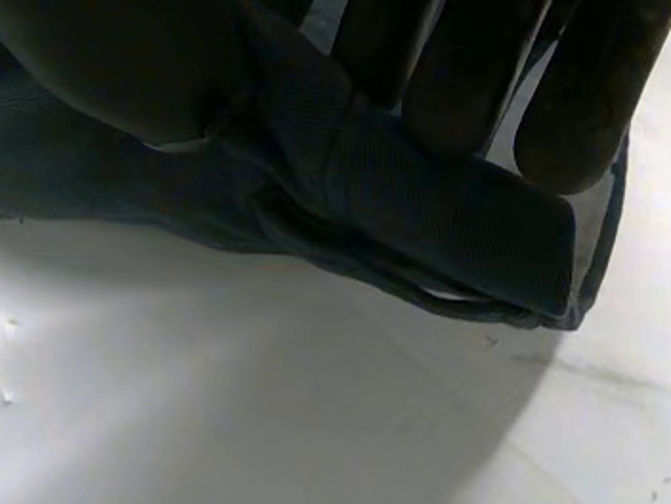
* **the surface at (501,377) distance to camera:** 0.190 meters
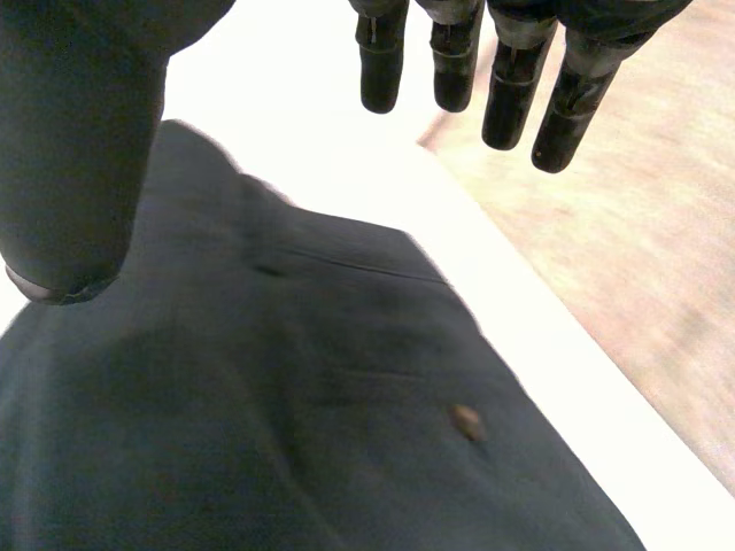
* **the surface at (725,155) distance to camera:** 0.575 meters
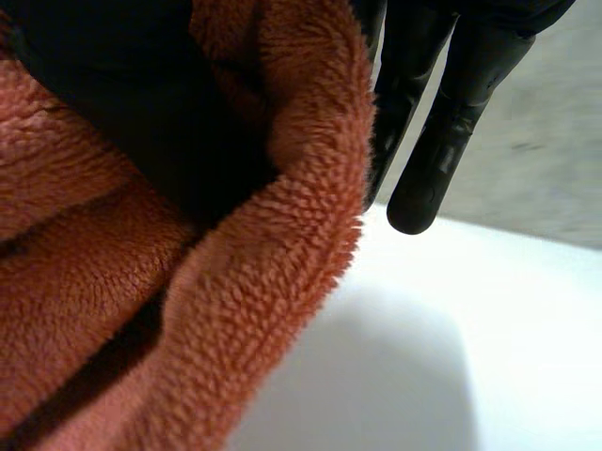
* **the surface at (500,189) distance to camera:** 0.473 meters
